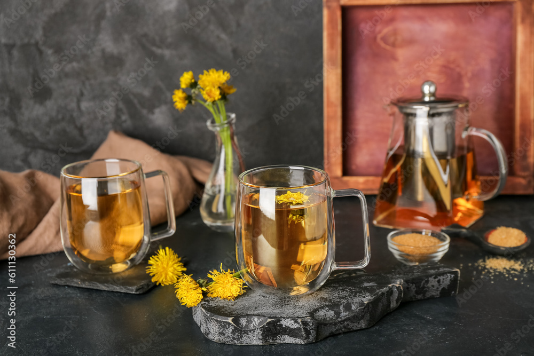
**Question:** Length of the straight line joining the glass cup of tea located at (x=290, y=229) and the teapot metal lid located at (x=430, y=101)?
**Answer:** 11.3 inches

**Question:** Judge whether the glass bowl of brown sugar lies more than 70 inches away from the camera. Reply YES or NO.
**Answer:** NO

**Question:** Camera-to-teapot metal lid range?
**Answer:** 35.5 inches

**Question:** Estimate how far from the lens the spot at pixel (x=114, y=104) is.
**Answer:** 43.0 inches

